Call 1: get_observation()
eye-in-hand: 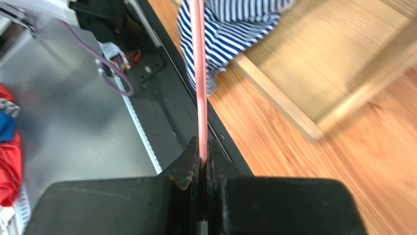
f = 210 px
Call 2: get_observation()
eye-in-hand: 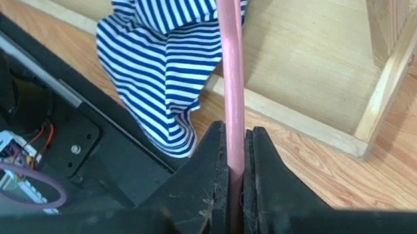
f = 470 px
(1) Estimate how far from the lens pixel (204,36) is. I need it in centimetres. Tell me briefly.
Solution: 48.1 cm.
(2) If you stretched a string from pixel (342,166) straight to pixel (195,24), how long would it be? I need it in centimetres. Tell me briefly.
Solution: About 21.2 cm, straight-line.
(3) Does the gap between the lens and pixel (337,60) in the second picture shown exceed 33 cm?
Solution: Yes
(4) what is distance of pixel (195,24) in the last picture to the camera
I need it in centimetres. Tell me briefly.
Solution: Looks like 49.8 cm.
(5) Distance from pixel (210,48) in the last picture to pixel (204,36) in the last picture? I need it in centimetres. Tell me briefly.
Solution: Estimated: 2.1 cm.
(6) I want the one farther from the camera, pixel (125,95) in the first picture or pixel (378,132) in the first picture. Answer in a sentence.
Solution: It's pixel (125,95) in the first picture.
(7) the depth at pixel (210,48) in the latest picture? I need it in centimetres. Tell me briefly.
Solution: Depth: 46.8 cm.
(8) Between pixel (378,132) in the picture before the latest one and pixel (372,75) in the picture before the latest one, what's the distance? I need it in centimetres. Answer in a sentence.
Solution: I get 10.1 cm.
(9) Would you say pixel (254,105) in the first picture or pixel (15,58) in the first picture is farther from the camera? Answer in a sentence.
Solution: Pixel (15,58) in the first picture is further.
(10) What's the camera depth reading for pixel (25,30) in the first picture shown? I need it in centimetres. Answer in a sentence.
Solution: It's roughly 60.5 cm from the lens.
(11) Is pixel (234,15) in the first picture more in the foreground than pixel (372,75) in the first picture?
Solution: No
